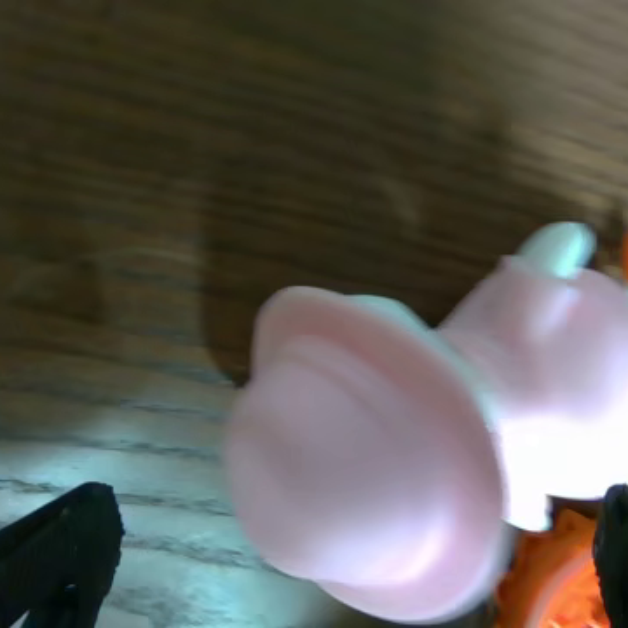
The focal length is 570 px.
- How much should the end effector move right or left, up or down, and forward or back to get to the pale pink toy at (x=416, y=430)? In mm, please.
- Move 12 mm right, 14 mm up and 5 mm forward.
